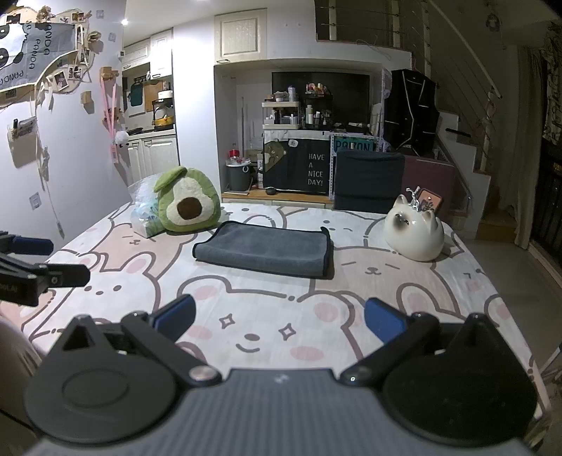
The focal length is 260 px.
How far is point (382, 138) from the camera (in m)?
1.912
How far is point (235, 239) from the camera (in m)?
0.631
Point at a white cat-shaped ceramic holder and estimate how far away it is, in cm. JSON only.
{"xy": [414, 233], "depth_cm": 53.6}
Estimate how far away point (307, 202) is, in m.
2.311
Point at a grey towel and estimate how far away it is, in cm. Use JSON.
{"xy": [278, 250], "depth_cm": 58.4}
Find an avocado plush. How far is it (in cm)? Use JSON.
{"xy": [188, 198], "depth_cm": 66.7}
